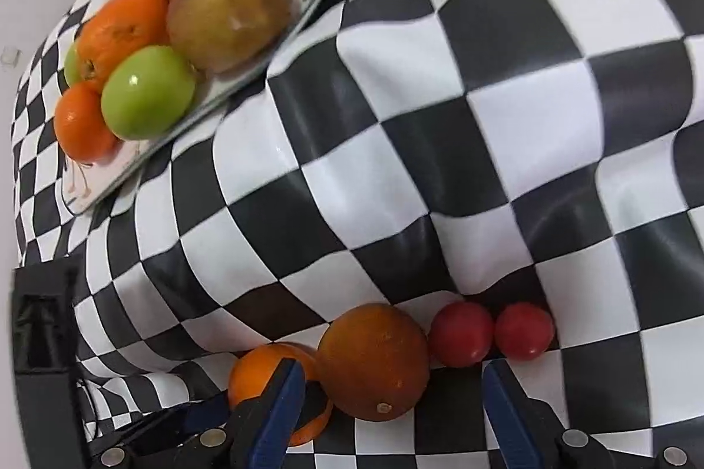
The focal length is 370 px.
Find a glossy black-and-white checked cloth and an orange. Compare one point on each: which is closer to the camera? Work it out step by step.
Glossy black-and-white checked cloth: pixel (536, 93), depth ≈ 9.3 cm
Orange: pixel (372, 357), depth ≈ 14.8 cm
Depths: 9.3 < 14.8
Answer: glossy black-and-white checked cloth
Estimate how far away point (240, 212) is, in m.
0.144
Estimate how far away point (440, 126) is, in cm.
11.1
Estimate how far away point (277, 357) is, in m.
0.181
